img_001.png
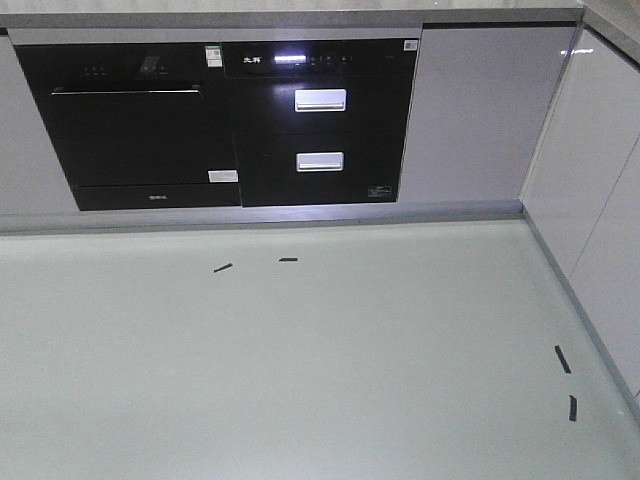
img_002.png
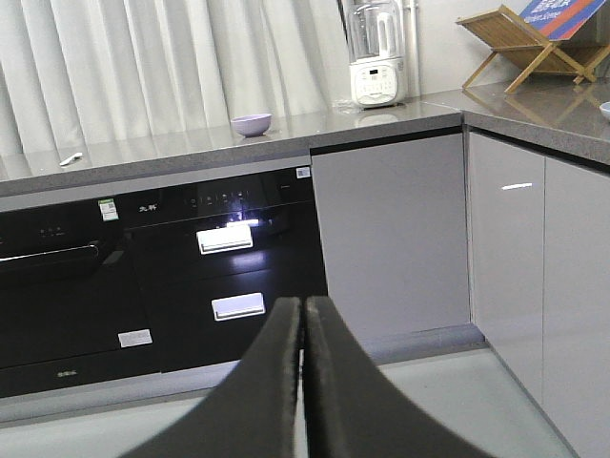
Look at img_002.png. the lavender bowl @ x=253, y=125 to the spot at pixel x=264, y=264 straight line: 1.4 feet
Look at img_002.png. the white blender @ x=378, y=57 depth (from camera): 5.5 feet
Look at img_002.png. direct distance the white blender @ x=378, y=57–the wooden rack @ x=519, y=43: 1.5 feet
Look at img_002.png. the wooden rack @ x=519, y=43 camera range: 5.2 feet
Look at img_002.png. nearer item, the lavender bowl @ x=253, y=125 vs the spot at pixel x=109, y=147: The lavender bowl @ x=253, y=125
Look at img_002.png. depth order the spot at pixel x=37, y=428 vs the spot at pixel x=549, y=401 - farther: The spot at pixel x=37, y=428
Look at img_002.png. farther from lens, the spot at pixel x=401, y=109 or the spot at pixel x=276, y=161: The spot at pixel x=401, y=109
